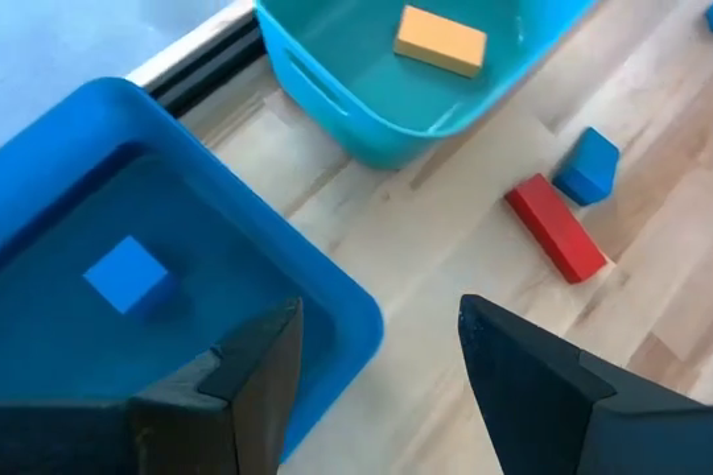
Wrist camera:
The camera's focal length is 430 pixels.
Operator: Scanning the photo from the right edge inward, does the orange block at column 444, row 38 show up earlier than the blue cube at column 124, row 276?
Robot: yes
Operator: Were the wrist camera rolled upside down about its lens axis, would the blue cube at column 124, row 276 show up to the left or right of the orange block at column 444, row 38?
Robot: right
